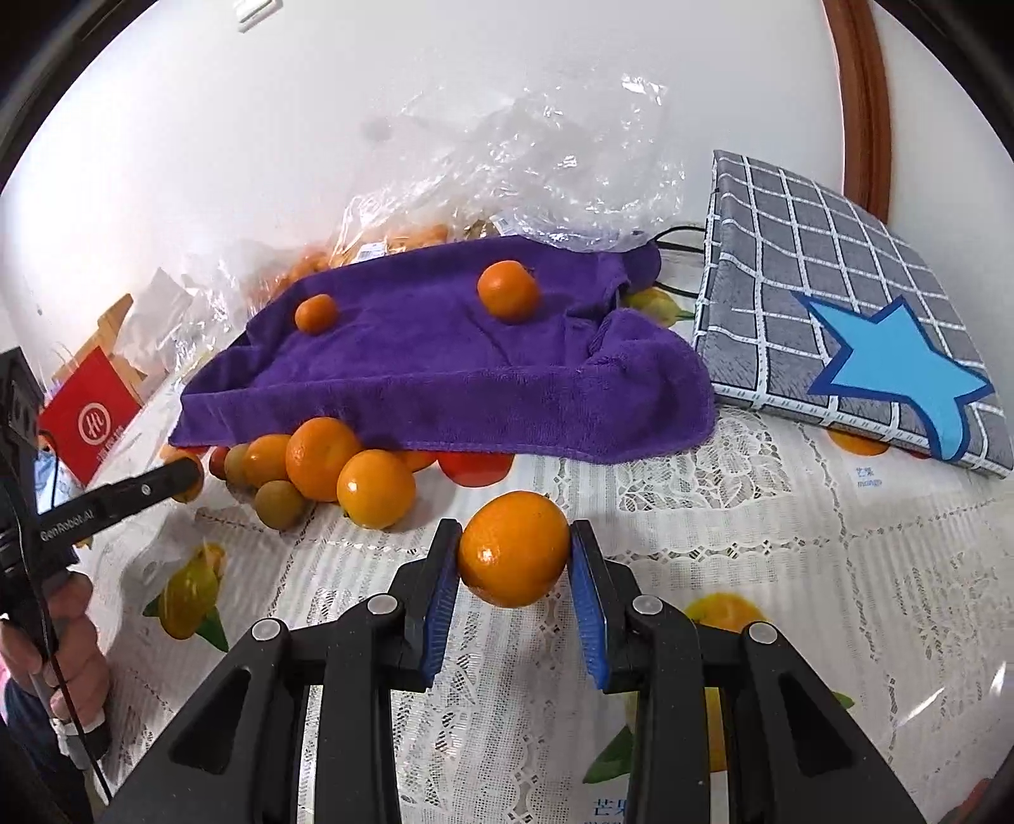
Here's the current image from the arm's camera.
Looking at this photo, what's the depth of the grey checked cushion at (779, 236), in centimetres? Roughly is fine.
I'd estimate 23 cm.

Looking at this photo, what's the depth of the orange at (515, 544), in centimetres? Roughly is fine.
I'd estimate 10 cm.

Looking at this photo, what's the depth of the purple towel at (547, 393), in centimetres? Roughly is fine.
I'd estimate 16 cm.

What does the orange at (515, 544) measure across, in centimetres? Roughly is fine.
I'd estimate 3 cm.

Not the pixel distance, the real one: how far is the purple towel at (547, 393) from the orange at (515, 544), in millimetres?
The distance is about 77 mm.

